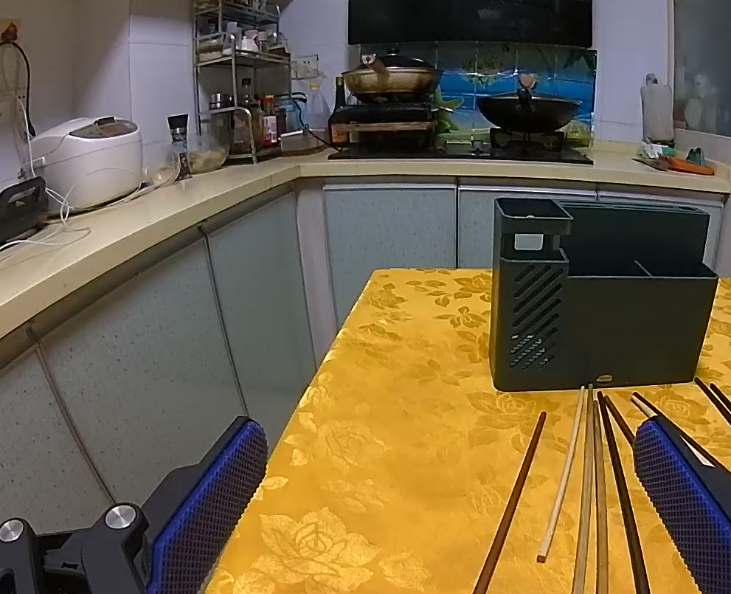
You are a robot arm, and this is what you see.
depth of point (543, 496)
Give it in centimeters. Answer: The depth is 27.6 centimeters.
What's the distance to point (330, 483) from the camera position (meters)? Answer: Somewhere near 0.314 meters.
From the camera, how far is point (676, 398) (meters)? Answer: Estimated at 0.344 meters.
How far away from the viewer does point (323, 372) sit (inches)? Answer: 17.9 inches, roughly.
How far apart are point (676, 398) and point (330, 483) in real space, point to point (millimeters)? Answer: It's about 318 millimeters.
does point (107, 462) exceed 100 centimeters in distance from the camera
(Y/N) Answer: N.
